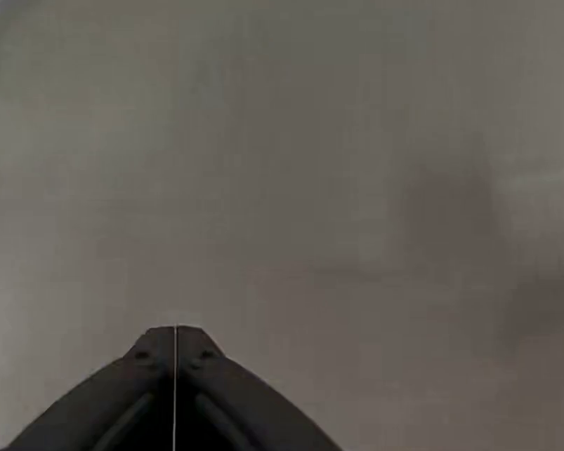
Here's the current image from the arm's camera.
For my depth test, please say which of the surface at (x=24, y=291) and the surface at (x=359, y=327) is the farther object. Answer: The surface at (x=24, y=291)
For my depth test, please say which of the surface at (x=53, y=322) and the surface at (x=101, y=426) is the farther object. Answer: The surface at (x=53, y=322)
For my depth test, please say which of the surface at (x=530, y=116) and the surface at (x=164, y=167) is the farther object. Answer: The surface at (x=164, y=167)
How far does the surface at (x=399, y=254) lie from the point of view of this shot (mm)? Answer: 188 mm
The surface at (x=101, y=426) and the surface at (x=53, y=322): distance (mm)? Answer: 209 mm
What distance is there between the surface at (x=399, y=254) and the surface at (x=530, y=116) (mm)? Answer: 107 mm
